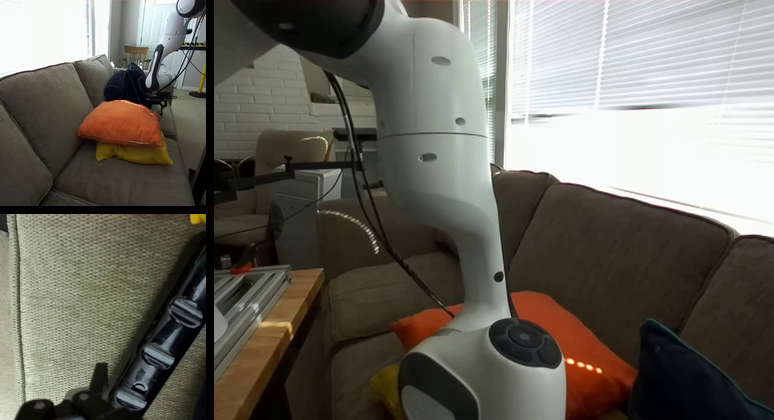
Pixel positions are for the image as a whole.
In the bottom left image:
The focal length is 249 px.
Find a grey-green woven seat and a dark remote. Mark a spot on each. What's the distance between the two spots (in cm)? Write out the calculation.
Grey-green woven seat: pixel (62, 298), depth ≈ 23.0 cm
Dark remote: pixel (171, 333), depth ≈ 21.5 cm
Offset across the image ≈ 10.3 cm
Depth offset = 23.0 - 21.5 = 1.5 cm
Straight-line distance = √(offset across the image² + depth offset²) = √(10.3² + 1.5²) = 10.4 cm
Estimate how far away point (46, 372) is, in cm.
26.0
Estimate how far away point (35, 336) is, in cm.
24.9
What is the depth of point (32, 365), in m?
0.26
